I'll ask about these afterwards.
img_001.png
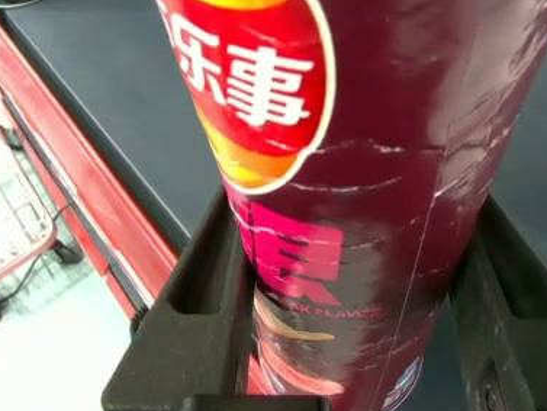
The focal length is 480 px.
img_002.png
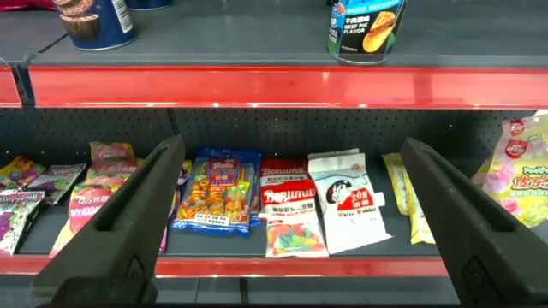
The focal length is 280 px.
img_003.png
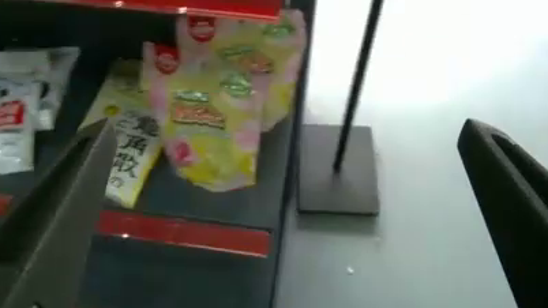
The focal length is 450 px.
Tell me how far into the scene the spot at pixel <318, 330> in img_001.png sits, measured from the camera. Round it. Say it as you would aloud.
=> ten centimetres
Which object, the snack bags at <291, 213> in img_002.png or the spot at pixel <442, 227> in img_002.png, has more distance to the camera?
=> the snack bags at <291, 213> in img_002.png
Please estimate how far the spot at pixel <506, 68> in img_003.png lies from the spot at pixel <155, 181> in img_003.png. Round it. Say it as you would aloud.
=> one hundred thirty-six centimetres
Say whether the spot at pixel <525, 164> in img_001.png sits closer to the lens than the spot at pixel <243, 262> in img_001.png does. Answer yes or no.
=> no
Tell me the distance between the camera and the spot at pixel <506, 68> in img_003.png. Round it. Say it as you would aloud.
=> one hundred fifty-seven centimetres
